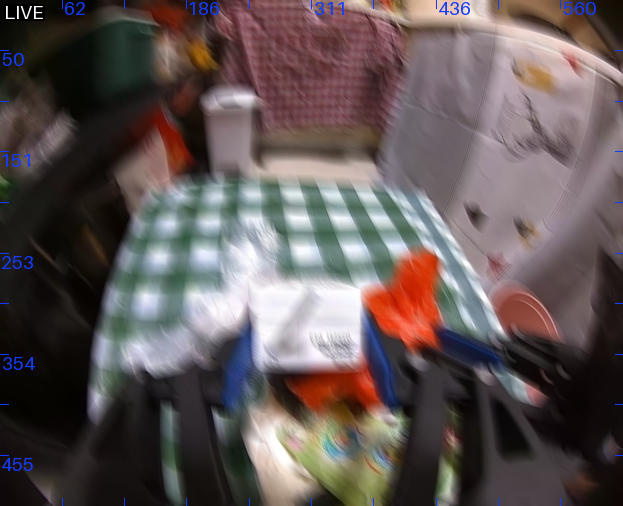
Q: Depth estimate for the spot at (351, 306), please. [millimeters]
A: I'd estimate 101 mm.
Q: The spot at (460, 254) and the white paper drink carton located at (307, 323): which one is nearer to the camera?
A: Should be the white paper drink carton located at (307, 323).
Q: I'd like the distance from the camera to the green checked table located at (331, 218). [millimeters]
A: 324 mm or so.
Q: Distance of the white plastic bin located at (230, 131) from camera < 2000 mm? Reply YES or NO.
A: YES
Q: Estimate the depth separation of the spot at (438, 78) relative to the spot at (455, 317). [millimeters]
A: Around 351 mm, I think.
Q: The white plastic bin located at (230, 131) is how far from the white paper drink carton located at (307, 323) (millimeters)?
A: About 851 mm.
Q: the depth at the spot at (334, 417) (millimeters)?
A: 132 mm.
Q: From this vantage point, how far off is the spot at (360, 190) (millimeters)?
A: The camera is 386 mm from the spot at (360, 190).
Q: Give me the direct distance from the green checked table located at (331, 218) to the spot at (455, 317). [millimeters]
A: That's roughly 206 mm.
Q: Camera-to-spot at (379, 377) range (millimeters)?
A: Estimated at 79 mm.
